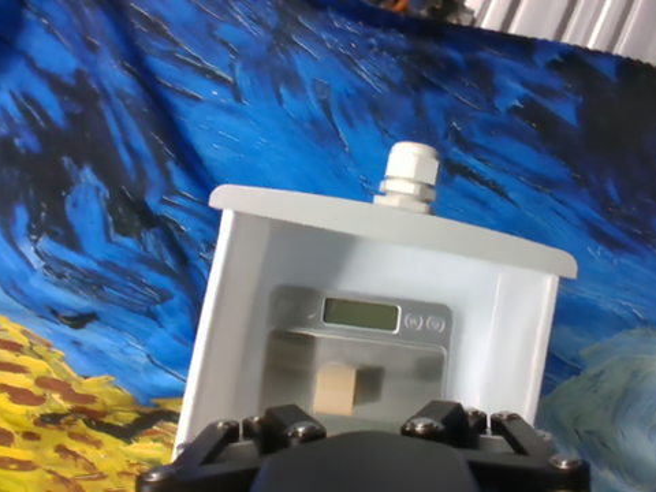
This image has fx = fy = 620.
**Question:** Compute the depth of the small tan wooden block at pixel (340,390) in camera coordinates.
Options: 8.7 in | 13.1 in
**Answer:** 13.1 in

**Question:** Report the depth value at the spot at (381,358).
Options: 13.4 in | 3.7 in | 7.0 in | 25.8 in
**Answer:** 13.4 in

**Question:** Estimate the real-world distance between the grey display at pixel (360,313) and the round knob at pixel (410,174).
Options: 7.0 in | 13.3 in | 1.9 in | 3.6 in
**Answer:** 3.6 in

